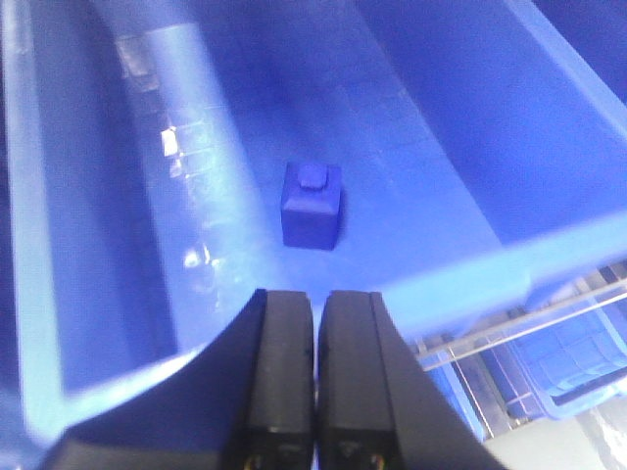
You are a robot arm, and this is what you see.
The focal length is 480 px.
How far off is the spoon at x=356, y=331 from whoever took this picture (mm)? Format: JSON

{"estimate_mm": null}

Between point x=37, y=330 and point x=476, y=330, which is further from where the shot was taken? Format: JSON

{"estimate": "point x=476, y=330"}

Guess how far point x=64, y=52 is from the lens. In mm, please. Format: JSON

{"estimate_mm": 388}

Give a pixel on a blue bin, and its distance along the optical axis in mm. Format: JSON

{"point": [88, 322], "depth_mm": 265}

